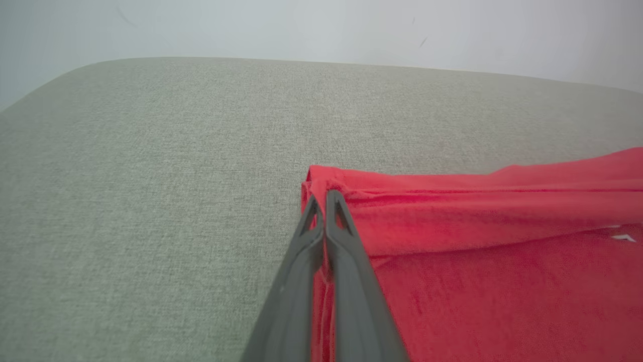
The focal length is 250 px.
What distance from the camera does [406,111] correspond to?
0.817 feet

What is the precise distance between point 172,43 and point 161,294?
0.552 metres

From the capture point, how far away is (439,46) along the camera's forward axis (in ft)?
1.693

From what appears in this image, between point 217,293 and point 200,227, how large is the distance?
41 mm

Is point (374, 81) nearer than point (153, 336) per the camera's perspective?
No

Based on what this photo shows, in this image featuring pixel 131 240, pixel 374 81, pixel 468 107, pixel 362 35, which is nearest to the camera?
pixel 131 240

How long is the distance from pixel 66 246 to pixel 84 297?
0.037m

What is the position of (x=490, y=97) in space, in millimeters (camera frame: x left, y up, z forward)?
(-209, 118, 297)

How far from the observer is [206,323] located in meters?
0.113

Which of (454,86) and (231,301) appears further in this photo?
(454,86)

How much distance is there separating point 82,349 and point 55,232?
0.245 feet

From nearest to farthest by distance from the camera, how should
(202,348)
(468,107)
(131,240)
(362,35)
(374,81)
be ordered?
1. (202,348)
2. (131,240)
3. (468,107)
4. (374,81)
5. (362,35)

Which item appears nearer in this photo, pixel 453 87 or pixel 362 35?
pixel 453 87

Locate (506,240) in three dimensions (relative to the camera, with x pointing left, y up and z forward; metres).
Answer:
(-0.127, -0.033, 0.165)

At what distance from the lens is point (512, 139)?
233 millimetres

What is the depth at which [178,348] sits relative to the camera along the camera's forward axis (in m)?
0.107

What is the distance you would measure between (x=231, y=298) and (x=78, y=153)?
0.174 m

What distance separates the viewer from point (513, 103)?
289 millimetres

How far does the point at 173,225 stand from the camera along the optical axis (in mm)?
142

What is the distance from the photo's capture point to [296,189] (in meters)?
0.164

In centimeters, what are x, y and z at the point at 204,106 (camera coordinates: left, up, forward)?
(11.0, 8.0, 22.6)

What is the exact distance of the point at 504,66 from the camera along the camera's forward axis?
0.548 meters

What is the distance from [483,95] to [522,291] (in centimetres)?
24.9
